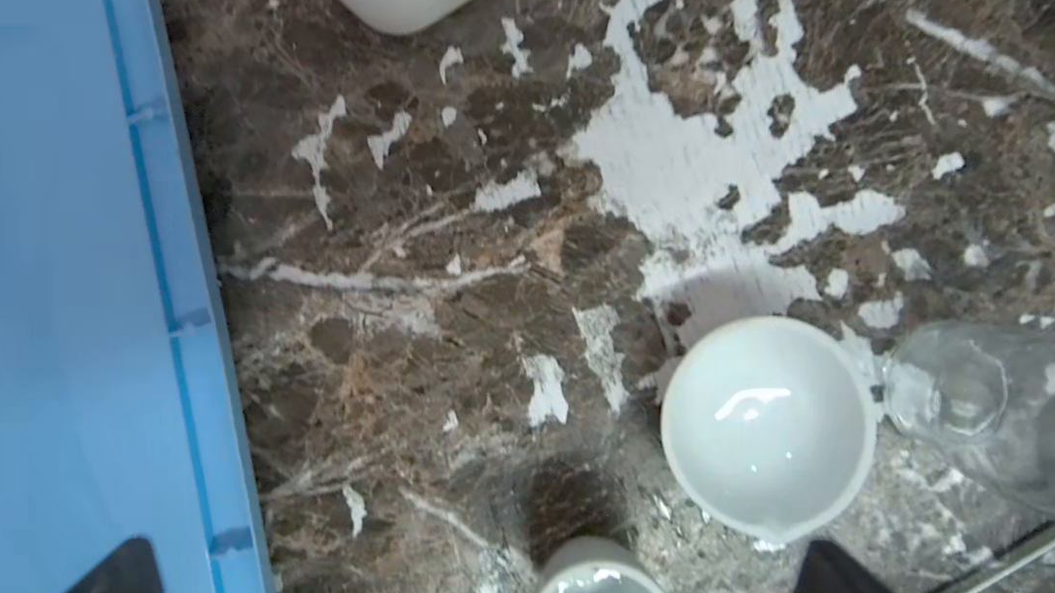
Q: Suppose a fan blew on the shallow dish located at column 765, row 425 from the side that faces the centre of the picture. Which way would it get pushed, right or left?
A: right
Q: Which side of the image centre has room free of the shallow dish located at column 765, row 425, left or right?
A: left
